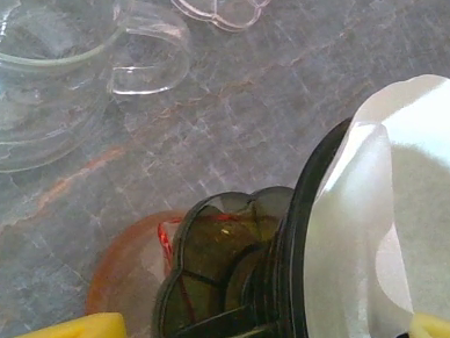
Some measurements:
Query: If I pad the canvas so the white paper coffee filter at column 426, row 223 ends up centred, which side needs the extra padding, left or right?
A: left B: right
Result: B
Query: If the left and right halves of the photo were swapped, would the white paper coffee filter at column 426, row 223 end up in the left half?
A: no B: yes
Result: B
